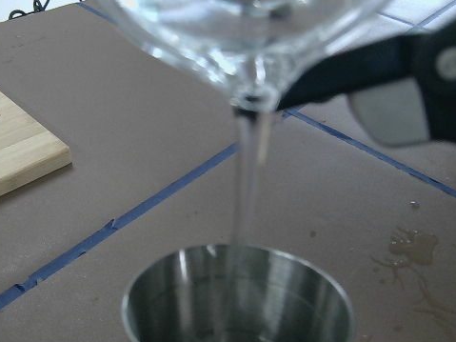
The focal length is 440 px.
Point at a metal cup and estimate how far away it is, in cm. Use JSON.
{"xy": [238, 328], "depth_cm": 19.1}
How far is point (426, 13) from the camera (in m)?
0.795
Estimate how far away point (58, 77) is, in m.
0.520
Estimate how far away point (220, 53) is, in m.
0.084
